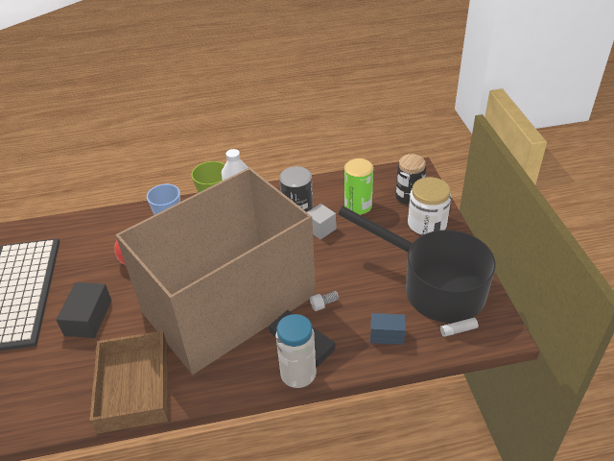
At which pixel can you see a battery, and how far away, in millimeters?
(459, 327), 1206 millimeters

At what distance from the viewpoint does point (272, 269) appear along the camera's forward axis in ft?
3.814

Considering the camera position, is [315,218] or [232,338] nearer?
[232,338]

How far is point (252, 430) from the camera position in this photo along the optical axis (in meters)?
1.890

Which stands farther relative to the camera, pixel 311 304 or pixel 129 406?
pixel 311 304

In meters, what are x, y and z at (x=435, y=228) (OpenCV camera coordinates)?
(0.286, -0.005, 1.398)

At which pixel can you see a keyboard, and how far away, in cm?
[24, 290], 132.9 cm

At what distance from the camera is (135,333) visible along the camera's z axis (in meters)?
1.250

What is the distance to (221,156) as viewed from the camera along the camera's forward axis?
2.918 m

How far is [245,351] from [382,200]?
20.83 inches

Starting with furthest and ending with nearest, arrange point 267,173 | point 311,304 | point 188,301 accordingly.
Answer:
point 267,173 > point 311,304 > point 188,301

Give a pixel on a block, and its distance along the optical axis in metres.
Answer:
[388,328], 1.179 metres

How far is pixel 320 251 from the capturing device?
1.399 metres

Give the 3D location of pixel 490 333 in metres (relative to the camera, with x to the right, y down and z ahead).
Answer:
(0.357, 0.200, 1.215)

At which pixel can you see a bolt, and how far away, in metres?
(322, 300), 1.258 metres

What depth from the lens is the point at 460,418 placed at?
1893 millimetres

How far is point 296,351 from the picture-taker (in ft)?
3.481

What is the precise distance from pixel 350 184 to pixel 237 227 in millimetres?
280

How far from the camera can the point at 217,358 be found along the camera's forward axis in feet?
3.929

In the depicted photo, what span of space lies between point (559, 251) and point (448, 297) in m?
0.281

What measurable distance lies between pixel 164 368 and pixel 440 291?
53.3cm
